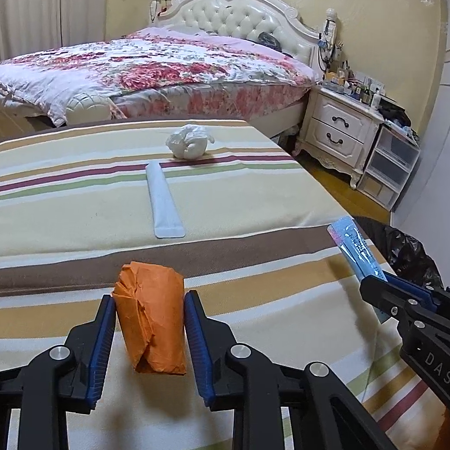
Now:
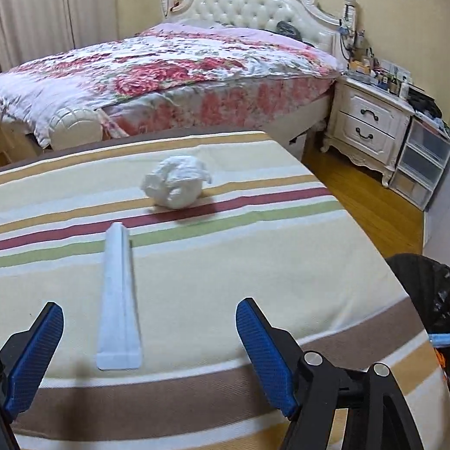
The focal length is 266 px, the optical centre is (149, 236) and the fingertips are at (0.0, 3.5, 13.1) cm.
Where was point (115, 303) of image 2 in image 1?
[163, 201]
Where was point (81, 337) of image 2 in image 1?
[139, 224]
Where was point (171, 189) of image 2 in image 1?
[188, 144]
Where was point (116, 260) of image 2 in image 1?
[159, 179]
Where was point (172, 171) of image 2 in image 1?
[189, 133]
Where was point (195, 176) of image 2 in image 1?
[205, 136]
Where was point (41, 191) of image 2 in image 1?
[81, 146]
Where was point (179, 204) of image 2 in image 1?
[192, 155]
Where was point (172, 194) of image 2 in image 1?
[189, 147]
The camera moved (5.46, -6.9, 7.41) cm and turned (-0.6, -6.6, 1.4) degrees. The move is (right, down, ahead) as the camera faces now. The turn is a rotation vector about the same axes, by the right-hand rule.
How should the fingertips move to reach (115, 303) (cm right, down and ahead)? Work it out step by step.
Same point in image 1: (163, 201)
Lens distortion: small
Corrected for the turn = (163, 201) rotated by (0.6, 6.6, -1.4) degrees = (193, 197)
Shift in y = 197 − 303 = -106 px
Pixels from centre = 197 − 236 = -39 px
Depth = (focal length × move down − pixels from centre × move ahead) ÷ shift = (266 × (-6.9) − (-39) × 7.41) ÷ (-106) = (-1835.4 − (-288.99)) ÷ (-106) = -1546.41 ÷ (-106) = 14.6 cm
Right of the camera = (x − centre x) × depth ÷ focal length = (115 − 149) × 14.6 ÷ 266 = -1.9 cm
Down from the camera = (y − centre y) × depth ÷ focal length = (303 − 236) × 14.6 ÷ 266 = 3.7 cm
From the fingertips = (right, down, depth) − fingertips = (-1.9, 3.7, 14.6) − (0.0, 3.5, 13.1) = (-1.9, 0.2, 1.5) cm
Between the fingers? maybe
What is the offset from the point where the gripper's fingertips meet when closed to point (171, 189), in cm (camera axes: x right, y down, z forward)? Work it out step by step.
Same point in image 1: (188, 144)
Lens distortion: too large to triangulate
Depth by eye ≈ 18.7 cm
Right of the camera = (x − centre x) × depth ÷ focal length = (171 − 149) × 18.7 ÷ 266 = 1.5 cm
Down from the camera = (y − centre y) × depth ÷ focal length = (189 − 236) × 18.7 ÷ 266 = -3.3 cm
From the fingertips = (right, down, depth) − fingertips = (1.5, -3.3, 18.7) − (0.0, 3.5, 13.1) = (1.5, -6.8, 5.6) cm
Between the fingers? no
